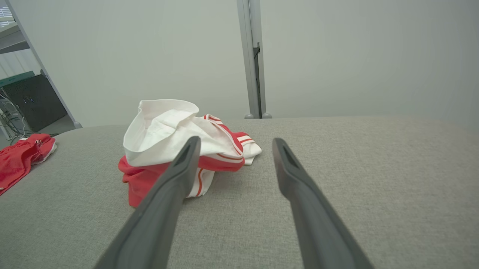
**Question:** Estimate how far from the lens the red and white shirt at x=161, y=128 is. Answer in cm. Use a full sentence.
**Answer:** Relative to the camera, the red and white shirt at x=161, y=128 sits at a depth of 18.5 cm.

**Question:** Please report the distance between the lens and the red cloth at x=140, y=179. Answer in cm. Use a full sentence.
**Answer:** Looking through the camera, the red cloth at x=140, y=179 is about 19.3 cm away.

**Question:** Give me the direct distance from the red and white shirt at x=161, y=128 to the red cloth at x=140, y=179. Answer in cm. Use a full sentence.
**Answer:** Measured point to point, the red and white shirt at x=161, y=128 and the red cloth at x=140, y=179 are 6.1 cm apart.

